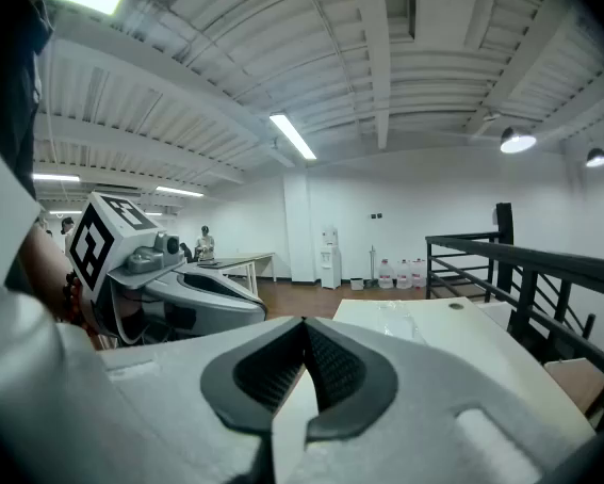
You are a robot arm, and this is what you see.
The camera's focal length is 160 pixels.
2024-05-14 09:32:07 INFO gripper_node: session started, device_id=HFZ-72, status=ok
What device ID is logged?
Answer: HFZ-72
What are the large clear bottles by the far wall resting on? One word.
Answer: Floor
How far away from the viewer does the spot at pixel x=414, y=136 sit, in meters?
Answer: 2.53
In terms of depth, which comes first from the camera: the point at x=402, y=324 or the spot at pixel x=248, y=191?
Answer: point at x=402, y=324
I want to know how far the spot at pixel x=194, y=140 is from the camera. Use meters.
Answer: 2.52
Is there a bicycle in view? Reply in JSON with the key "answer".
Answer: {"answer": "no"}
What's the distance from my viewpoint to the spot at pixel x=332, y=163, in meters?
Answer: 3.29
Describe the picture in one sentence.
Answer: A wide-angle view from a gripper shows its dark jaws in front, another gripper with a black-and-white marker cube on the left, and a white room with tables, a water dispenser and a black railing.
